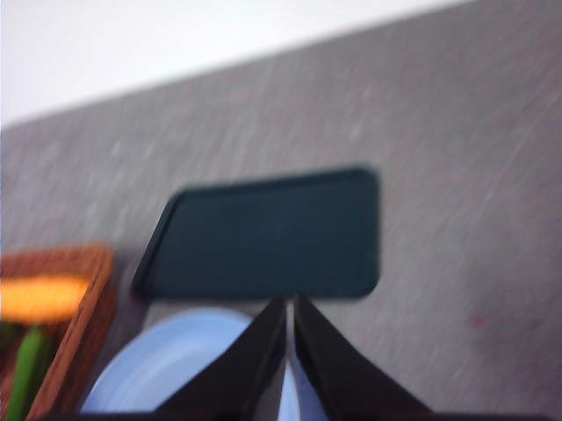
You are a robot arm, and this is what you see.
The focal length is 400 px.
* **the plate @ <176, 360> depth (inches):** 14.5
* **camera-to-point at <241, 206> distance (inches):** 17.8
